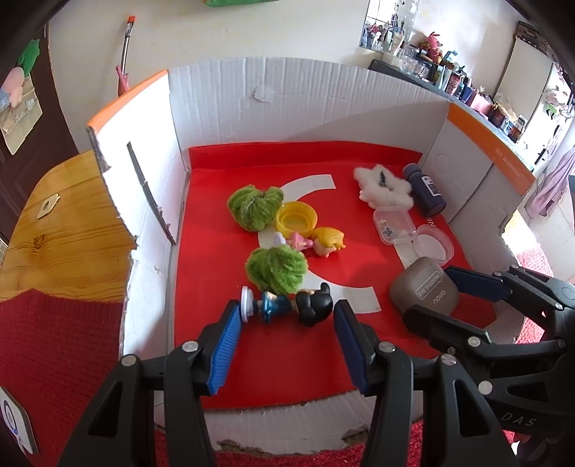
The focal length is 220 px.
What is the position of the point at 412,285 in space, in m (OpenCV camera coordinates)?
(0.083, 0.024, 0.127)

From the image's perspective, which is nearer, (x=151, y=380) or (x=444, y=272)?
(x=151, y=380)

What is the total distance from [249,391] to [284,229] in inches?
4.14

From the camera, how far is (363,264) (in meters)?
0.155

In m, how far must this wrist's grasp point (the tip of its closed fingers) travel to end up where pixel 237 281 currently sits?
0.036

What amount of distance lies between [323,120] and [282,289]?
156mm

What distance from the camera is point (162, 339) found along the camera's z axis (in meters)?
0.105

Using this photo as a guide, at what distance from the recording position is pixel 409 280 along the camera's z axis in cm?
13.0

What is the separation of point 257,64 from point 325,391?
8.92 inches

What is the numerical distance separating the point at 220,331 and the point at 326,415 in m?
0.068

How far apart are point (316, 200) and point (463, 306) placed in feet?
0.517

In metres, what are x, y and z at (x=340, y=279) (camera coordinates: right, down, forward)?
(0.036, 0.021, 0.147)

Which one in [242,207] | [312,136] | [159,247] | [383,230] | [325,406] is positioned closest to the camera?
[325,406]

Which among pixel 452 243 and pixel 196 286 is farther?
pixel 452 243

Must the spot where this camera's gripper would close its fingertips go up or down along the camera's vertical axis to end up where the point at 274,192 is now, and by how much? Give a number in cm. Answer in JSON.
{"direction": "up", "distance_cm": 7.4}

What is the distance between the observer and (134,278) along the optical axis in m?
0.088

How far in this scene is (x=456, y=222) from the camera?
7.27 inches

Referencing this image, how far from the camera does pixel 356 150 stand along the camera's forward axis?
20.5cm

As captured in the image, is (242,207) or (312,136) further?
(312,136)

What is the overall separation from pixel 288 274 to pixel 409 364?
74mm

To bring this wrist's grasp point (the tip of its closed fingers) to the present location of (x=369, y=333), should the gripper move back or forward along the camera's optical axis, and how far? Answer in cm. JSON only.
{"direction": "back", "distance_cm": 4.5}

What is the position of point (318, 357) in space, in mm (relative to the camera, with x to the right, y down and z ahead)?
(18, 63, 115)

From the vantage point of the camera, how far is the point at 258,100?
0.151 metres

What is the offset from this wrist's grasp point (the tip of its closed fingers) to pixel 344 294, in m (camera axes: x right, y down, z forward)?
(0.038, -0.004, 0.010)

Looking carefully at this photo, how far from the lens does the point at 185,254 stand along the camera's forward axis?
0.145 meters

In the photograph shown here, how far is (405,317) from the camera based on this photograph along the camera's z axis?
0.375 ft

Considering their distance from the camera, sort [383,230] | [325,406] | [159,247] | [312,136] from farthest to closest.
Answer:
[312,136]
[383,230]
[159,247]
[325,406]
